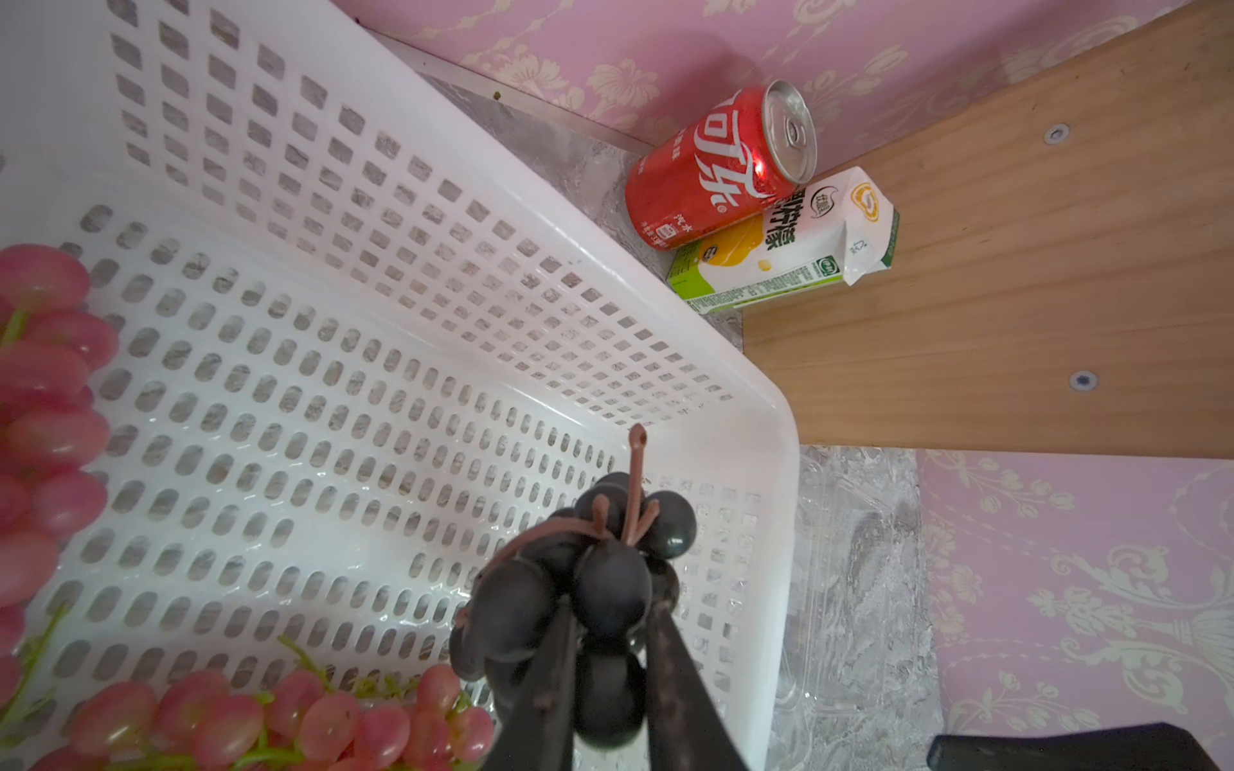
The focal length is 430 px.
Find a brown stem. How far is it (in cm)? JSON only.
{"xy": [632, 504], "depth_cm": 11.8}
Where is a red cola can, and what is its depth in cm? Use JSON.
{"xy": [734, 162], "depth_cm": 24.1}
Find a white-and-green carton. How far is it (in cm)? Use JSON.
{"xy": [820, 239], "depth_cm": 24.9}
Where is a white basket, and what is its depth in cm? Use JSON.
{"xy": [400, 349], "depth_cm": 21.1}
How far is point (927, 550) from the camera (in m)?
0.694
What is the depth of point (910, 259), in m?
0.292
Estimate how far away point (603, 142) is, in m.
0.309
